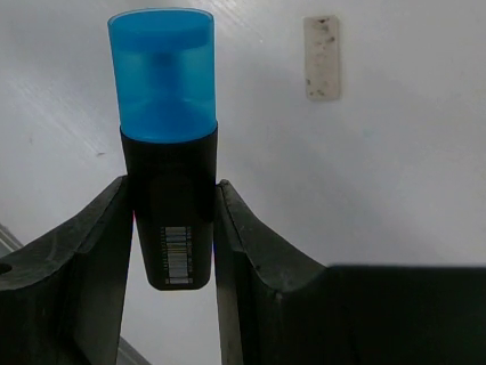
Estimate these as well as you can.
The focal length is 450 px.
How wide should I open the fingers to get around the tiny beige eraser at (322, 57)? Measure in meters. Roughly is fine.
0.02
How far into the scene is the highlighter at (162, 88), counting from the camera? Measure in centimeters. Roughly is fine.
11
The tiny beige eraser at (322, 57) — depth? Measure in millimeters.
292
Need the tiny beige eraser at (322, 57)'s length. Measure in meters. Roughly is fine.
0.05
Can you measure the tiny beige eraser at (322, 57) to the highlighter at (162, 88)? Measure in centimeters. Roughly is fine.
21
